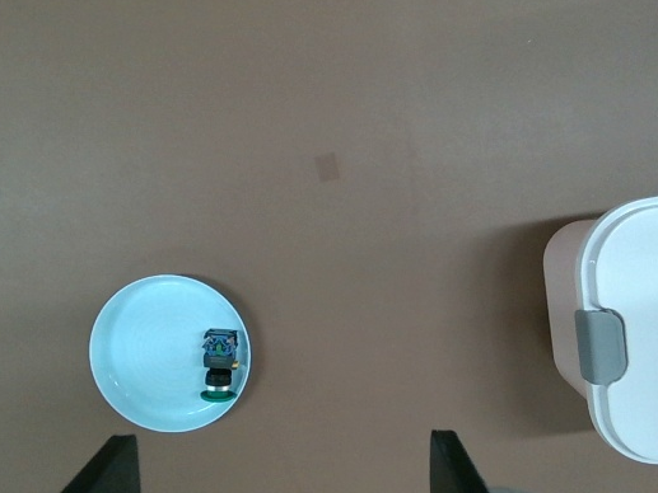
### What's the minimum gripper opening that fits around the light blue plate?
18.5 centimetres.

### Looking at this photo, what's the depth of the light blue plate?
57.7 centimetres.

